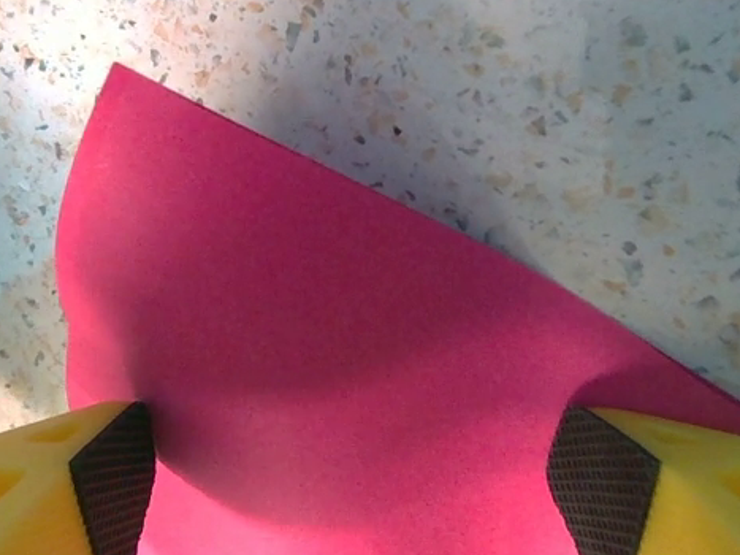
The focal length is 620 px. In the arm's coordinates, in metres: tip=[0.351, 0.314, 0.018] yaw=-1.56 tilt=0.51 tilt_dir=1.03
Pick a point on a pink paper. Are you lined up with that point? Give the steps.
Pink paper: at (358, 378)
Spot straight below the gripper: (377, 413)
Offset right in the picture ≈ -0.003 m
Offset up in the picture ≈ 0.006 m
Picture right, in the arm's axes = (cos(yaw), sin(yaw)) = (cos(-1.56), sin(-1.56)) = (0.011, -1.000)
Picture up, in the arm's axes = (-sin(yaw), cos(yaw)) = (1.000, 0.011)
Move = offset right × picture right + offset up × picture up = -0.003 × (0.011, -1.000) + 0.006 × (1.000, 0.011) = (0.006, 0.003) m
New position = tip + move = (0.351, 0.314) + (0.006, 0.003) = (0.357, 0.317) m
Length of the move = √(0.006² + 0.003²) = 0.007 m
Lined up (within 0.02 m)? 0.007 < 0.02, so yes
